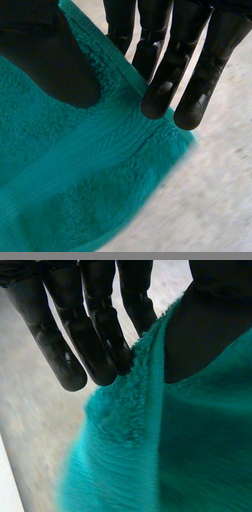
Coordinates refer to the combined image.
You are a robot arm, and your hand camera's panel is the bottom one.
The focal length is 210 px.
Could you estimate how far the spot at pixel <30, 446> is from the camera? [cm] Leave out the unit.
68.6
Next: the spot at pixel <13, 341> or the spot at pixel <35, 469>, which is closer to the camera?
spot at pixel <35, 469>
how far away is the spot at pixel <37, 449> from the spot at pixel <52, 492>
[cm] Leave out the unit.
14.8
What is the Euclidean distance between the spot at pixel <13, 341> and the spot at pixel <63, 397>? [cm] Leave out the unit.
42.5
depth of the spot at pixel <63, 397>
[cm] Leave out the unit.
71.6
